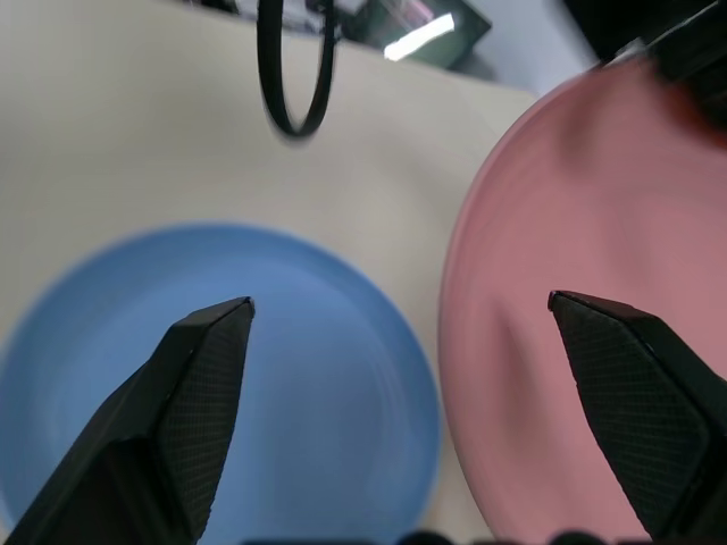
The distance between the lens and the spot at (x=401, y=463) is 8.5 inches.
The distance between the lens and the spot at (x=351, y=452) is 8.4 inches.
The distance between the lens and the spot at (x=314, y=487) is 7.7 inches.
The distance between the lens and the spot at (x=334, y=386) is 9.1 inches.
